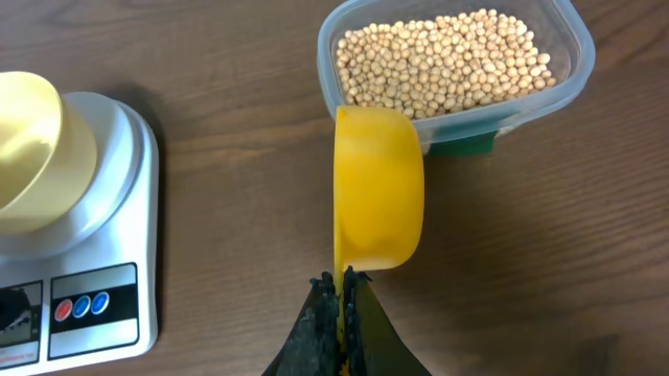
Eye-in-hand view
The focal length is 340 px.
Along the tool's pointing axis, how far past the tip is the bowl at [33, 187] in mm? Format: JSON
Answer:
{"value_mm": 114}
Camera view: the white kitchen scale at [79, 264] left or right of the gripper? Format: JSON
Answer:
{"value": "left"}
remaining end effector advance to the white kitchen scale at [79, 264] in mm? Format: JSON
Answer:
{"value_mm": 127}
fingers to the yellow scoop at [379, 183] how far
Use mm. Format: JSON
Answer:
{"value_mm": 41}
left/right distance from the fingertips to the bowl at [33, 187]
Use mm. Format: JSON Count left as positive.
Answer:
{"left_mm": 183}
